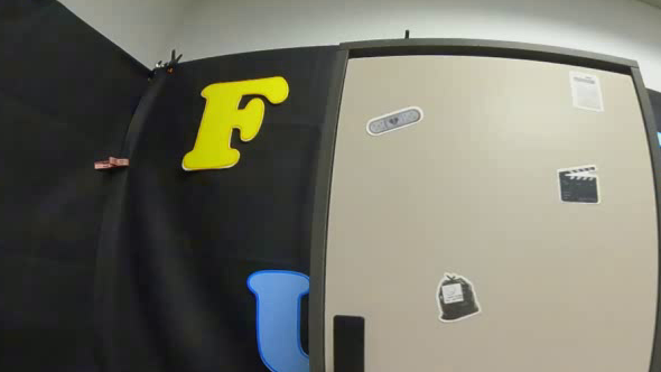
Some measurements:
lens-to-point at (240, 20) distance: 50.4 inches.
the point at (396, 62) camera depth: 17.3 inches.
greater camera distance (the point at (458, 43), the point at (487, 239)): The point at (458, 43).
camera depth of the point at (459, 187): 14.3 inches.
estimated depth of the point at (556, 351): 10.8 inches.
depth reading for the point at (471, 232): 13.5 inches.
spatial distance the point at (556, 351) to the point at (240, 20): 59.0 inches.
